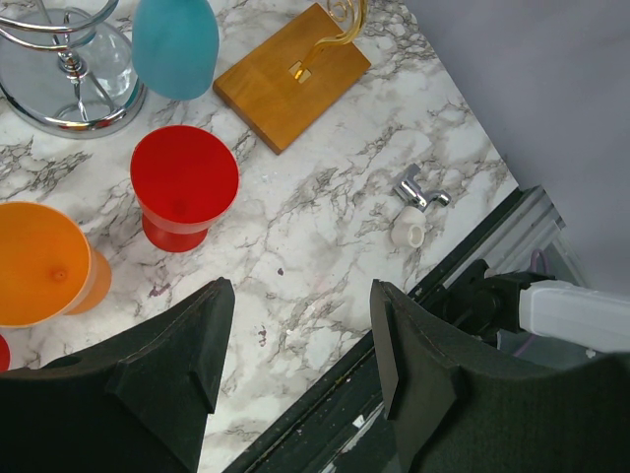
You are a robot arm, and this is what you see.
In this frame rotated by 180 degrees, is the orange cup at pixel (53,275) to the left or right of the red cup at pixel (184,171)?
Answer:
Right.
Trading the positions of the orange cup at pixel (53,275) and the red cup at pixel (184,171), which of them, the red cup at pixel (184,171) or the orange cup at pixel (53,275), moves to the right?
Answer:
The orange cup.
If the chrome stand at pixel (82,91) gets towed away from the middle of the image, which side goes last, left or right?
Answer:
Right.
